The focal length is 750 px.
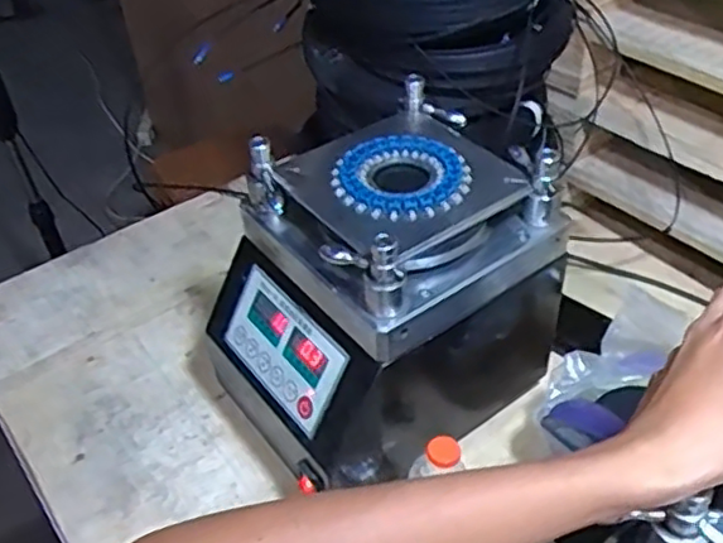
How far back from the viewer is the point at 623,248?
964 mm

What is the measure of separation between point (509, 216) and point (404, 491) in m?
0.350

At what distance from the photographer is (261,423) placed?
31.68 inches

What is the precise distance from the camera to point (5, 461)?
1493 millimetres

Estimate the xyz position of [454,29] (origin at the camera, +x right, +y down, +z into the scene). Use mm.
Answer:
(109, -283, 874)

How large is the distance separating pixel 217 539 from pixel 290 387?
337 millimetres

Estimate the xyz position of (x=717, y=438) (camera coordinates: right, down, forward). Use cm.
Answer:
(17.4, 8.2, 36.0)

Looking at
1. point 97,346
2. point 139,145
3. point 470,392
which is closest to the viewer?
point 470,392

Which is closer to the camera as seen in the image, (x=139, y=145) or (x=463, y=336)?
(x=463, y=336)

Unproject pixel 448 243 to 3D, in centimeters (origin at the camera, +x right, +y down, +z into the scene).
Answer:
(7.0, -2.3, 60.3)

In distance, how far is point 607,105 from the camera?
1.121 m

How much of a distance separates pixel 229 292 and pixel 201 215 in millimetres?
362

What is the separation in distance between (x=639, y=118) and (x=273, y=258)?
63.1cm

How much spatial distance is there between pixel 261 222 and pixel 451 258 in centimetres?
18.2

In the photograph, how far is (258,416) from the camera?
80.5 cm

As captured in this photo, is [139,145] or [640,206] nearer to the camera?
[640,206]

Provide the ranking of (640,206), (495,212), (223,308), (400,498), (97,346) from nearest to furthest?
(400,498)
(495,212)
(223,308)
(97,346)
(640,206)

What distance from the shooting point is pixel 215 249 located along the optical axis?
100.7 cm

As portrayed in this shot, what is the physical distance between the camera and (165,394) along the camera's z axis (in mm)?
840

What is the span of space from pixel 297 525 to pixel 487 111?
2.354 ft

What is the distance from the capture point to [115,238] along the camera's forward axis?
3.444 ft

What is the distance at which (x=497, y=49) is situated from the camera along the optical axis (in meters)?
0.910

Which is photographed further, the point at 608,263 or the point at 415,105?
the point at 608,263
